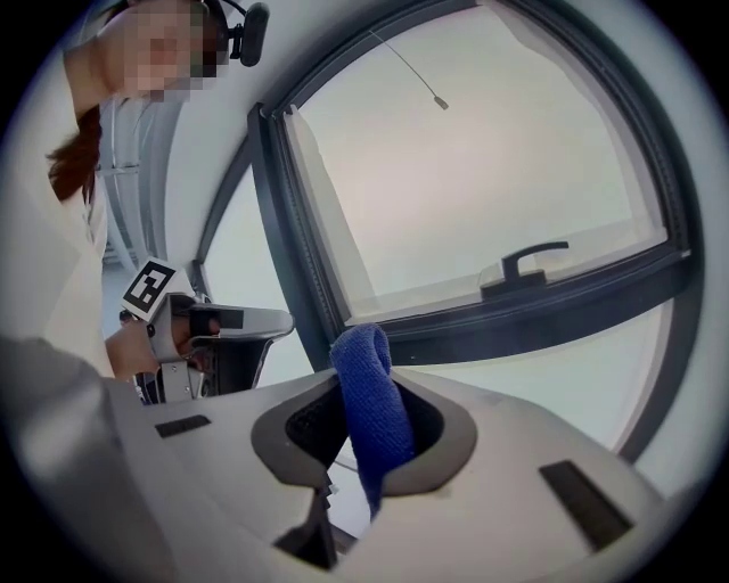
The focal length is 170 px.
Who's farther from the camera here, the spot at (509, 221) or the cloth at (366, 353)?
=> the spot at (509, 221)
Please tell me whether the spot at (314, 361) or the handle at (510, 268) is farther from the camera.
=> the spot at (314, 361)
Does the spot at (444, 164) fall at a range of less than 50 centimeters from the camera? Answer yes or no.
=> yes
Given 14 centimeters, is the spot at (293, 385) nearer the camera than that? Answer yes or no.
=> yes
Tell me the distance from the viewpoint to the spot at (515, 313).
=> about 21.8 centimeters
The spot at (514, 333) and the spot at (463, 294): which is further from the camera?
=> the spot at (463, 294)
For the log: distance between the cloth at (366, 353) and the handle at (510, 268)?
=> about 30.6 centimeters
